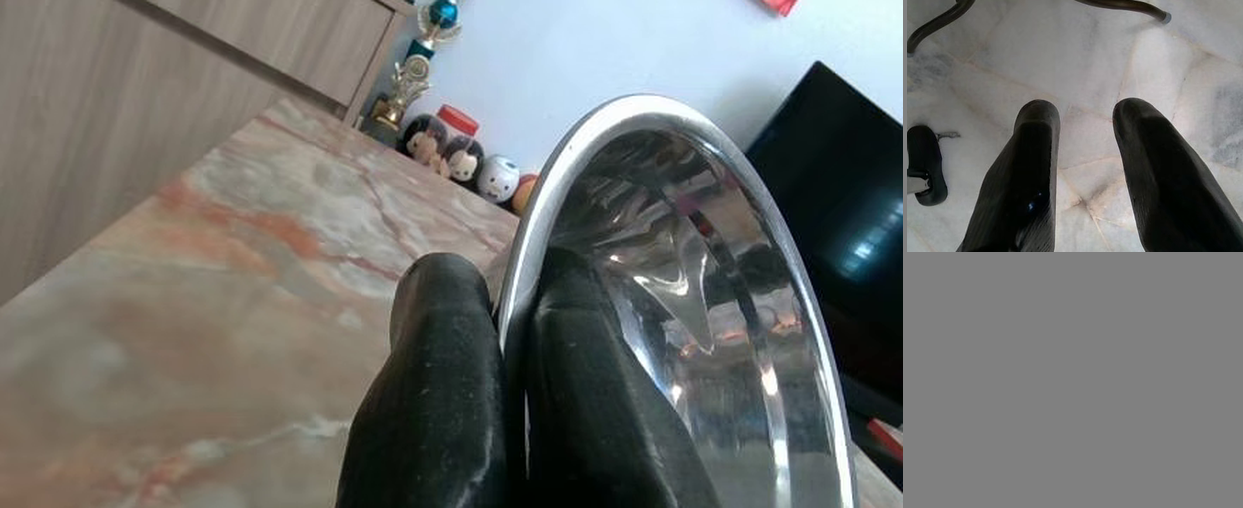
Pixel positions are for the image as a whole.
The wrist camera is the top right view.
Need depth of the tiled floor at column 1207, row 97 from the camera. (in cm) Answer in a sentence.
Along the camera's viewing axis, the tiled floor at column 1207, row 97 is 65.7 cm out.
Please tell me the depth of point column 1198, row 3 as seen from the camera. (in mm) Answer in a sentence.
Point column 1198, row 3 lies at roughly 644 mm from the camera.
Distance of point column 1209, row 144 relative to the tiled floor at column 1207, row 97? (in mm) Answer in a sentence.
Point column 1209, row 144 lies at a distance from the tiled floor at column 1207, row 97 of about 121 mm.
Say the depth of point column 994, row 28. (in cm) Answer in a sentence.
Looking through the camera, point column 994, row 28 is about 64.2 cm away.
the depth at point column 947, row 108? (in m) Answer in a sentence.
From the viewpoint of this photo, point column 947, row 108 is 0.649 m away.
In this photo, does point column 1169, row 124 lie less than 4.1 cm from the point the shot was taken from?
no
